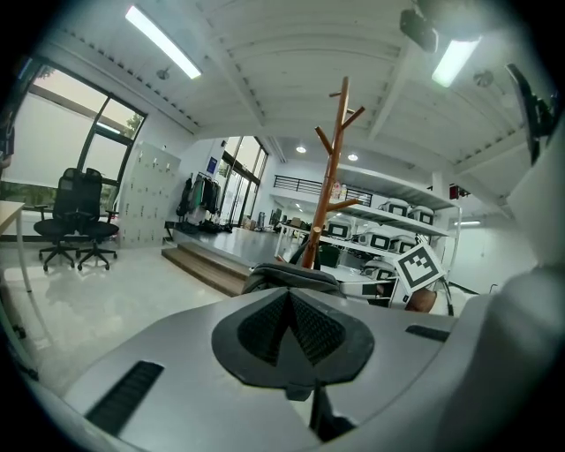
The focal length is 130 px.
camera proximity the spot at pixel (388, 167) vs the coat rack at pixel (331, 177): coat rack at pixel (331, 177)
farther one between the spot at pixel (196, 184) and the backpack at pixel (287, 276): spot at pixel (196, 184)
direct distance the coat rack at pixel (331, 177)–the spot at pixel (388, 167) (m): 5.96
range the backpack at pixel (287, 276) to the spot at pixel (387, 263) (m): 1.74
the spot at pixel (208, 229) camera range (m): 3.67
